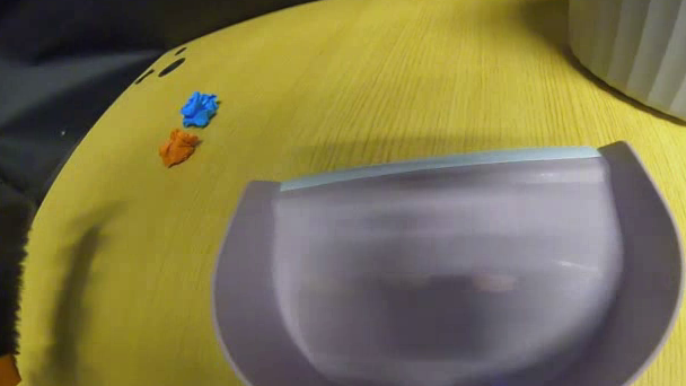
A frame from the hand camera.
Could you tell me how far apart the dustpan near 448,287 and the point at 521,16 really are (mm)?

They're about 341 millimetres apart.

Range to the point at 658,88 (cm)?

Depth: 16.1 centimetres.

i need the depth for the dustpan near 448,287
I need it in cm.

14.8 centimetres.

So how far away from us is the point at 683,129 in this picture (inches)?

That's 6.5 inches.

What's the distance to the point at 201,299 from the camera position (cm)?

19.9 centimetres.

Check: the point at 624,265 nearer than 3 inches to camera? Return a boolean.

false

